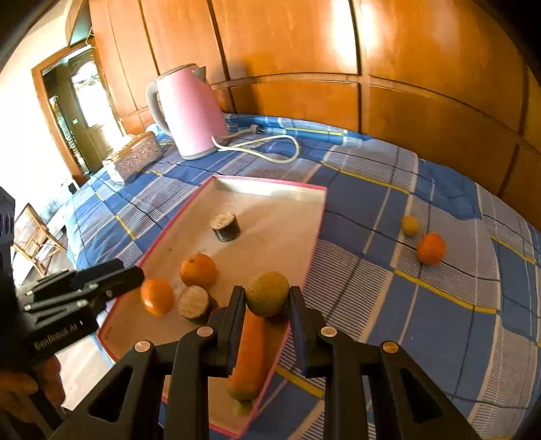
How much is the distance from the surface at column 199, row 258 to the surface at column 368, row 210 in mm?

234 millimeters

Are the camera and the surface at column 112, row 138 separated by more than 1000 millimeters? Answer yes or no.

Yes

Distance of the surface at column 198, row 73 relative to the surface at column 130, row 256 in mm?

406 millimeters

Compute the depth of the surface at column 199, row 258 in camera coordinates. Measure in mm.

212 millimeters

